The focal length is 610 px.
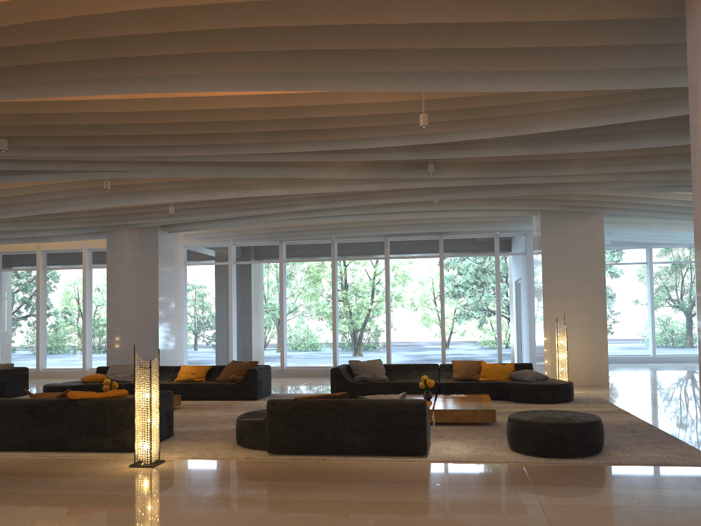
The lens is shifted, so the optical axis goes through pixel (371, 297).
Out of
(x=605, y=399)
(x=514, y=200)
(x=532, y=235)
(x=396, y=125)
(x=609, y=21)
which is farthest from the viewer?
(x=532, y=235)

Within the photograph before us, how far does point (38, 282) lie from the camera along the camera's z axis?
54.6 ft

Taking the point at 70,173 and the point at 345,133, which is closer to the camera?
the point at 345,133

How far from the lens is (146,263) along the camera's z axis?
13637 millimetres

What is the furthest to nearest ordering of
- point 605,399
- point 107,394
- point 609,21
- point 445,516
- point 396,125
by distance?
point 605,399 → point 396,125 → point 107,394 → point 609,21 → point 445,516

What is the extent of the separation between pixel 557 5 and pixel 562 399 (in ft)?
21.4

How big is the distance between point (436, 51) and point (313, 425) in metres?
3.78

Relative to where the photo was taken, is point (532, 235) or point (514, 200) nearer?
point (514, 200)

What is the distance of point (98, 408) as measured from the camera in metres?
6.59

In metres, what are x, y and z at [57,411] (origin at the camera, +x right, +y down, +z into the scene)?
(-3.45, 1.25, 6.66)

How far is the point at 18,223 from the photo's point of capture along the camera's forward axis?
13.0 meters

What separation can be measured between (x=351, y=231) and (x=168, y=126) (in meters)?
7.77

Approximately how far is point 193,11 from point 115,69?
39.2 inches

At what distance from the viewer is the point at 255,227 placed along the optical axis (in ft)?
49.7

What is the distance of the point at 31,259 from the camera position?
16.9 m

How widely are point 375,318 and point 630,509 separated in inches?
449

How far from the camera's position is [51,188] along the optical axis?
1058 cm

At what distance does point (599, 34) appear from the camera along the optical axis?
16.7ft

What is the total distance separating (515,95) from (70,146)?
541 centimetres

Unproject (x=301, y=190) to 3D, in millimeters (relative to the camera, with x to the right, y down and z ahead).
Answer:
(-1149, -1772, 9967)

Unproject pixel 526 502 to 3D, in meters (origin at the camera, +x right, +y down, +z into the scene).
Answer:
(1.17, 1.54, 4.59)

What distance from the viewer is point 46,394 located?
7.04 metres

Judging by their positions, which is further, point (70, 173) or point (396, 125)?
point (70, 173)
